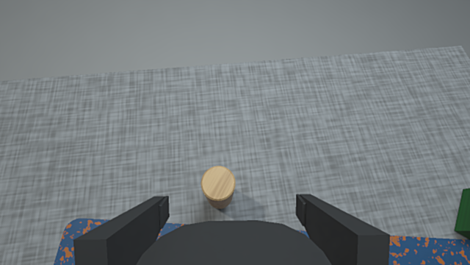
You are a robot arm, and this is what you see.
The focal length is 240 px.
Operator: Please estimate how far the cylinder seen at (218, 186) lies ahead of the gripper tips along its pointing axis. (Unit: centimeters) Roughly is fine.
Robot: 6 cm
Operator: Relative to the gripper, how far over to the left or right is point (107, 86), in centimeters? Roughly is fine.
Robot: 17 cm left
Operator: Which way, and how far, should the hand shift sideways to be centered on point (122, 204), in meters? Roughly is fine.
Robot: 0.13 m left
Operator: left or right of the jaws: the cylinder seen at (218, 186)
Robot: Left
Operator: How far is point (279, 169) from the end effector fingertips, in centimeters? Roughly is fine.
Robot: 16 cm
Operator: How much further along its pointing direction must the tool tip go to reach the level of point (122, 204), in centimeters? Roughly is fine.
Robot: 13 cm
